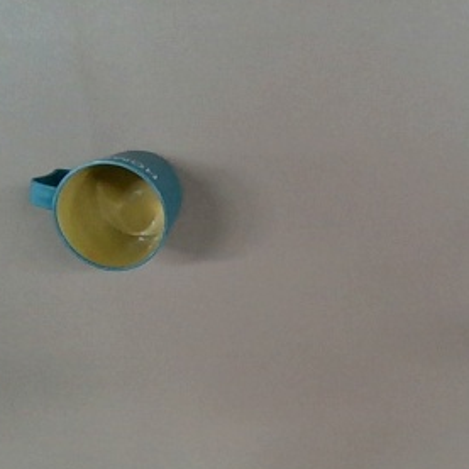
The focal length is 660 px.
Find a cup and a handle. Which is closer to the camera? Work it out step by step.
Cup: at (114, 207), depth ≈ 56.7 cm
Handle: at (41, 190), depth ≈ 48.0 cm
Compare the depths: 48.0 < 56.7
Closer: handle
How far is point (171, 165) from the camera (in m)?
0.557
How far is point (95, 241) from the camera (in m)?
0.519
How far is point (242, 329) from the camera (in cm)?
60.7
